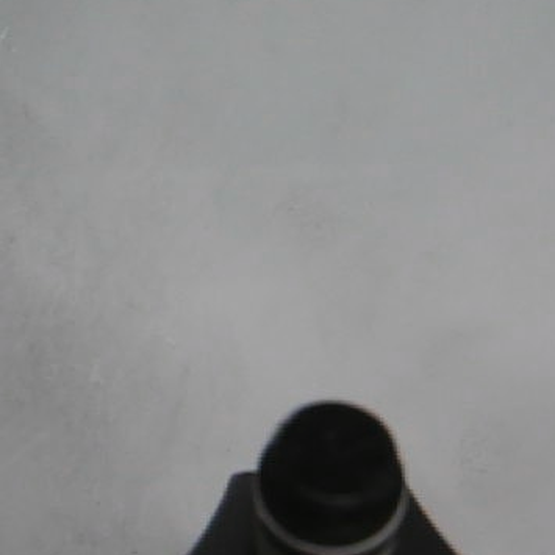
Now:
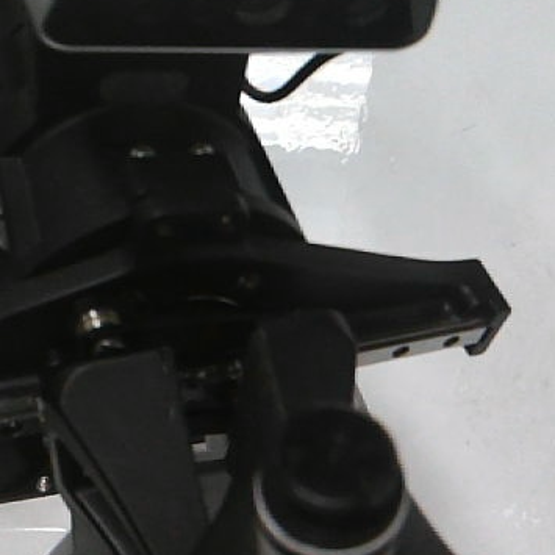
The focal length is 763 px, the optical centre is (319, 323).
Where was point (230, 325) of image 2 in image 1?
moved
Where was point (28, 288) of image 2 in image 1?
moved
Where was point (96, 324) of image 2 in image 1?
out of view
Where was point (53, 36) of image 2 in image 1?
moved
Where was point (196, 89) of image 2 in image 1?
moved
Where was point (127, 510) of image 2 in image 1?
moved
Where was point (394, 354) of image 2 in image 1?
moved
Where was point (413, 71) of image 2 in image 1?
out of view
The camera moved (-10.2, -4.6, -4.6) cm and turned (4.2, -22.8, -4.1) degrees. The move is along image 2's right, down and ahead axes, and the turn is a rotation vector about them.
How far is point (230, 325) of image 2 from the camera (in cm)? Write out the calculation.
In image 1: it moved, so can't triangulate
Estimated depth ≈ 15.9 cm
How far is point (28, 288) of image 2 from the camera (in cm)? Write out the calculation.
In image 1: it moved, so can't triangulate
Estimated depth ≈ 14.8 cm
